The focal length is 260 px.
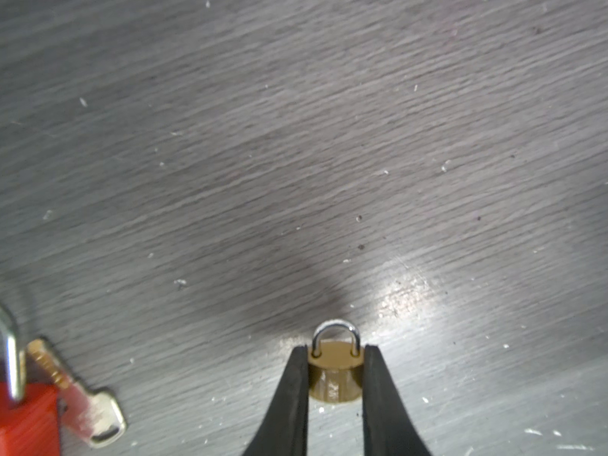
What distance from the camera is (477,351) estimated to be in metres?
0.113

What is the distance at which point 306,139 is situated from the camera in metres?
0.099

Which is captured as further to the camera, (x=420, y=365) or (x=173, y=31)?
(x=420, y=365)

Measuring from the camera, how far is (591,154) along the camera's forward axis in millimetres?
93

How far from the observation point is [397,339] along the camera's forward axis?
114mm

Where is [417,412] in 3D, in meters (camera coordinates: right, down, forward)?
(0.055, 0.084, 0.121)

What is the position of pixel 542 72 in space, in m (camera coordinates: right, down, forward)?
(0.095, -0.058, 0.088)

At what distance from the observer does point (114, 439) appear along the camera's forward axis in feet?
0.421

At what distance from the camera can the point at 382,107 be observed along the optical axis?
9.5cm

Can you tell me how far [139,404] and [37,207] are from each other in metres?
0.087

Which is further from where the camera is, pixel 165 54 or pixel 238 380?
pixel 238 380

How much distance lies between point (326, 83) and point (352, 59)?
1.3cm

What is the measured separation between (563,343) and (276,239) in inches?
5.66

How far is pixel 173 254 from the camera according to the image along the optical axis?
11.1 cm

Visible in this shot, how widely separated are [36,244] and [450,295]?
0.559 ft

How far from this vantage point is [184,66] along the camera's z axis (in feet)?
0.316
